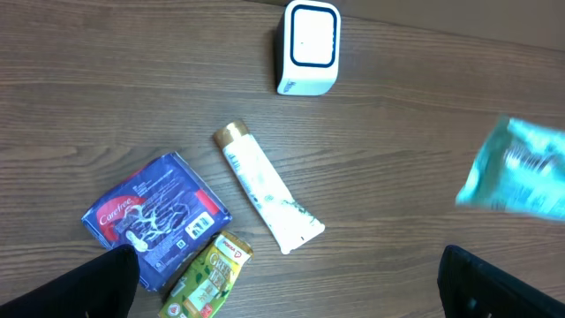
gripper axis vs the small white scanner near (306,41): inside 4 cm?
No.

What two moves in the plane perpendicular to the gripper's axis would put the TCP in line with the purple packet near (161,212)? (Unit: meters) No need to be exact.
Go 0.15 m to the left and 0.14 m down.

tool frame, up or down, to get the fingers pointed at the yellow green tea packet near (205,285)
It's down in the gripper's frame.

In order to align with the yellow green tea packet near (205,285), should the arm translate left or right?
My answer: left.

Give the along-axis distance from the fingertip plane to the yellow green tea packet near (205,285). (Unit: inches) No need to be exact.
The yellow green tea packet near (205,285): 7 in.

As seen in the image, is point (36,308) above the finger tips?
No.

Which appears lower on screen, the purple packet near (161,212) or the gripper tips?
In the picture, the gripper tips appear lower than the purple packet near (161,212).

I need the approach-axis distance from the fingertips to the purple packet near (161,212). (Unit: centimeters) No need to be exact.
21 cm ahead.

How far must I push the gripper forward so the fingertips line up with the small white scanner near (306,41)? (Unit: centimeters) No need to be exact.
Looks like 38 cm.

